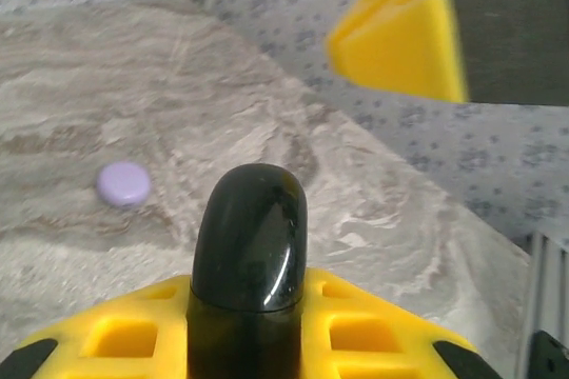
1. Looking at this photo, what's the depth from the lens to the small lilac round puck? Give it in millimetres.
384
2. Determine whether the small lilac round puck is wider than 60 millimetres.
no
